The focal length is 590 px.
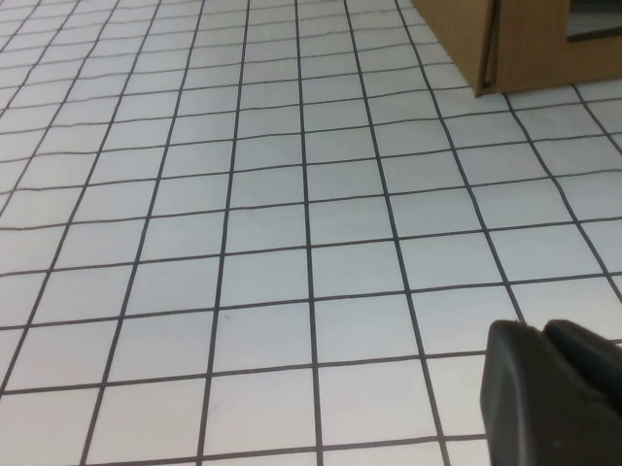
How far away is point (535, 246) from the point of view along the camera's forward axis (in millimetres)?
305

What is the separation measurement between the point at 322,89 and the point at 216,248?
180mm

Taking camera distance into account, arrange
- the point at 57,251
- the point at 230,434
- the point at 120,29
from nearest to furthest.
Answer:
1. the point at 230,434
2. the point at 57,251
3. the point at 120,29

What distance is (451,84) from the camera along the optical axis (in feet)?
1.42

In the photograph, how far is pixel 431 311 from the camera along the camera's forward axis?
0.28m

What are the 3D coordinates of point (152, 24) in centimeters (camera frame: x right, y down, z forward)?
(-14.6, -20.7, 56.6)

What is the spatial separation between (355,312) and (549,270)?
0.10 m

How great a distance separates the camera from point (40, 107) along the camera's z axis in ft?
1.52

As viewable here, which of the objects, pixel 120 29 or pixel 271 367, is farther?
pixel 120 29

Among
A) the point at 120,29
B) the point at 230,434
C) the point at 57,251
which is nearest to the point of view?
the point at 230,434

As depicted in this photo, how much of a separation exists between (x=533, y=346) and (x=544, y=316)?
0.600 ft

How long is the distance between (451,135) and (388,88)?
7.6cm

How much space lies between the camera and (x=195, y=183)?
37.0 centimetres

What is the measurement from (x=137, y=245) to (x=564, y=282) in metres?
0.23

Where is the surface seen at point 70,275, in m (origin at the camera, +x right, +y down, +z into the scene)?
(-0.126, 0.019, 0.319)

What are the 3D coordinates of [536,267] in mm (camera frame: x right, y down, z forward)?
(115, 13, 294)

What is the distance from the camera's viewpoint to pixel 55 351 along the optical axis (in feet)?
0.92

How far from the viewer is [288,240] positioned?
32.4cm

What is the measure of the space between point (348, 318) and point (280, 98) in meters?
0.22

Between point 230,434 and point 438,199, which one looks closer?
point 230,434

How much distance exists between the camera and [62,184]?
382mm

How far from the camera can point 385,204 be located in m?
0.34

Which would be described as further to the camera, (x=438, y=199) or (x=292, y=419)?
(x=438, y=199)
